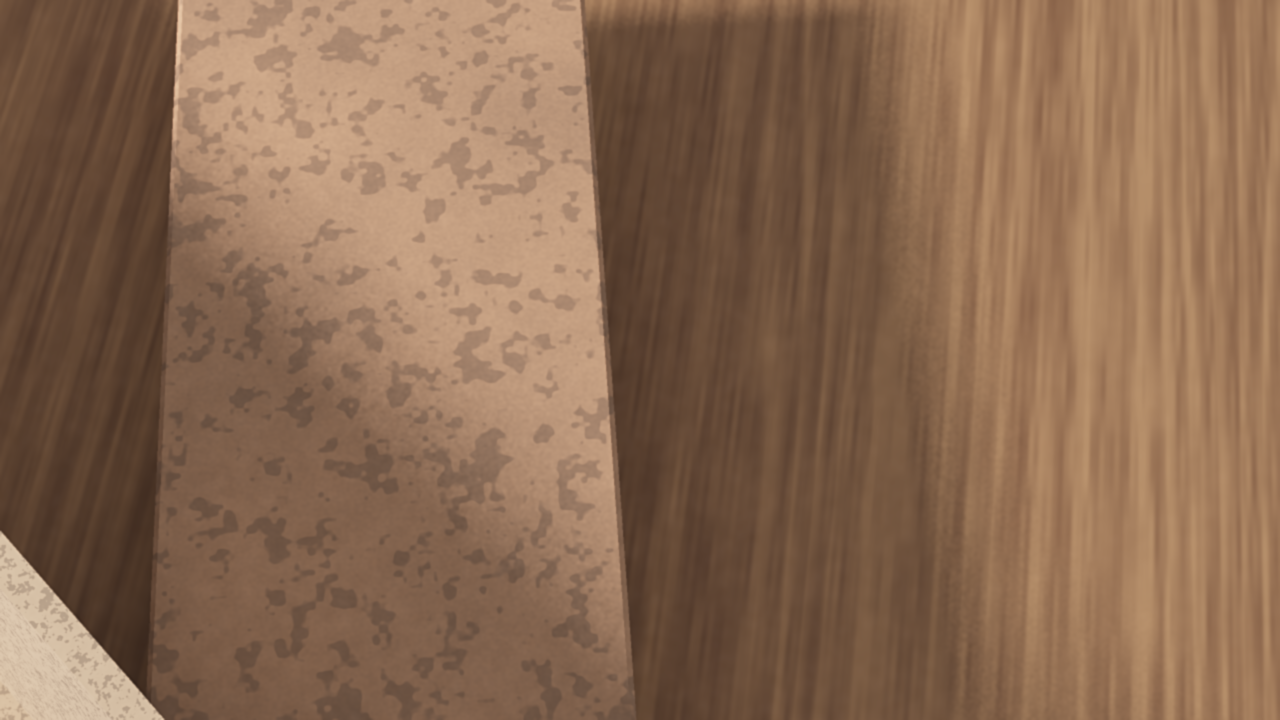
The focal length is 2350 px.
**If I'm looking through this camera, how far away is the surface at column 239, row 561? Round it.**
33 cm

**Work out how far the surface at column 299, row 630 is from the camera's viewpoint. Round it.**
33 cm

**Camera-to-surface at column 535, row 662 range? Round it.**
32 cm

